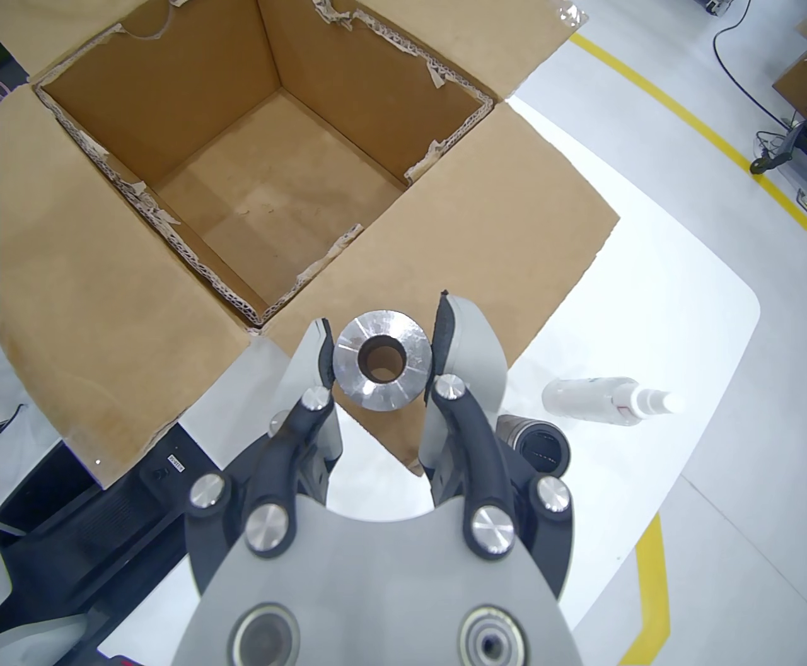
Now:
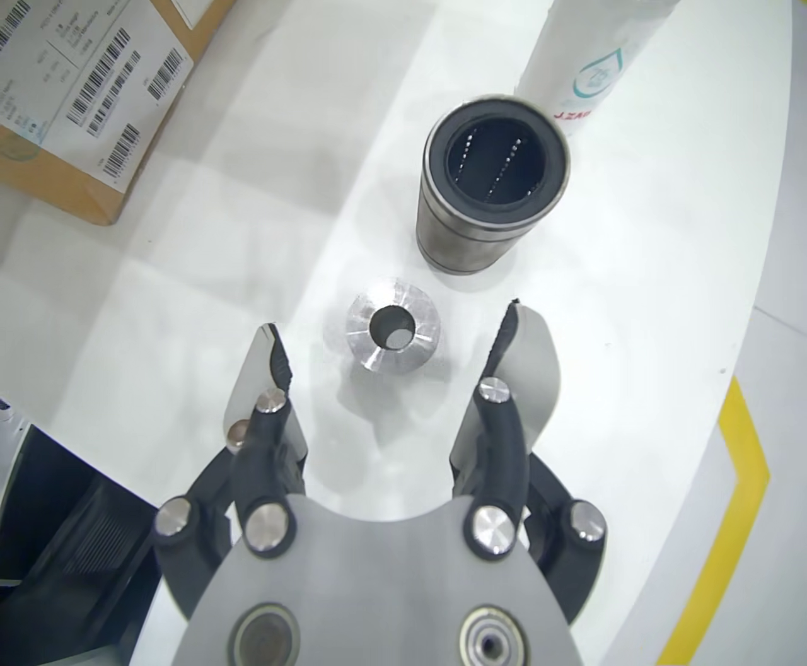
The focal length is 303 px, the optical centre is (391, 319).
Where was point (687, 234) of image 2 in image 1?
[620, 473]
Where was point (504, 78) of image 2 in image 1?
[553, 356]
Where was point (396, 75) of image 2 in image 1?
hidden
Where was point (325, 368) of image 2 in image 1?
[415, 487]
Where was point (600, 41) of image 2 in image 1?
[598, 414]
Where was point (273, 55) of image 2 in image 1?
hidden
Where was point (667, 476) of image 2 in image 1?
[573, 600]
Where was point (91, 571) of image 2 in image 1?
[92, 543]
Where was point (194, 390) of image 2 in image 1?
[337, 475]
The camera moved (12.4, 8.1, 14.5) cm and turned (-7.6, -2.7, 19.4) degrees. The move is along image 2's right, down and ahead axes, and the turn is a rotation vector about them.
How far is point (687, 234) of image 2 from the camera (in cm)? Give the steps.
Same point in image 1: (620, 473)
Lens distortion: too large to triangulate
Estimated depth ≈ 16.1 cm
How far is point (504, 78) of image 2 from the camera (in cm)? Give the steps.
Same point in image 1: (553, 356)
Lens distortion: too large to triangulate
Estimated depth ≈ 17.6 cm
